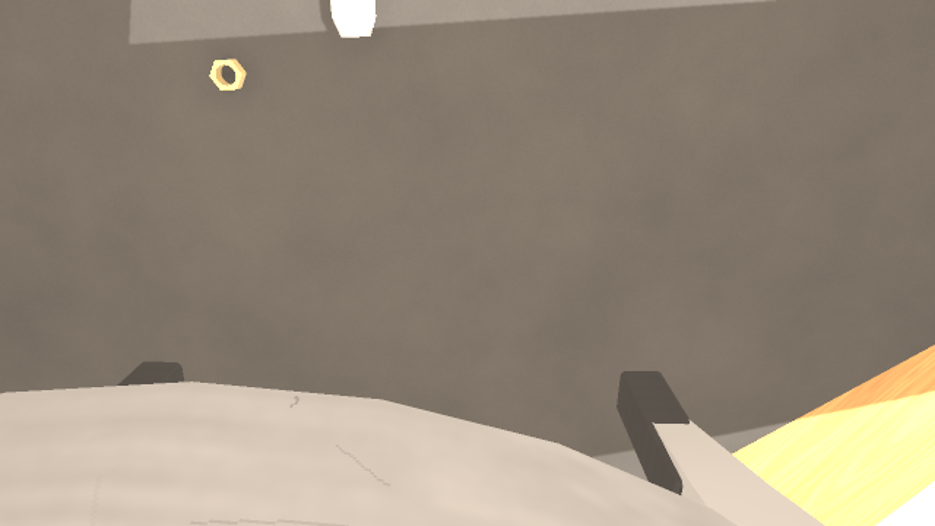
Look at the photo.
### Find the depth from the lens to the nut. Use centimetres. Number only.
20.1

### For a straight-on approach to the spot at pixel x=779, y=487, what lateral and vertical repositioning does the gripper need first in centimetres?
16.2 to the right; 14.3 down

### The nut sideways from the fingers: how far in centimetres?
7.5 to the left

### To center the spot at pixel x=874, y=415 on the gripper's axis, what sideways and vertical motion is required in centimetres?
19.6 to the right; 10.1 down

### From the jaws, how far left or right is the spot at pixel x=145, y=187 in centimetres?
11.1 to the left

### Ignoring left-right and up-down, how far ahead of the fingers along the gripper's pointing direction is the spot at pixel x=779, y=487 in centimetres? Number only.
14.4

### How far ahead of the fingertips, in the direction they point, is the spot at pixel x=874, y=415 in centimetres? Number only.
14.2

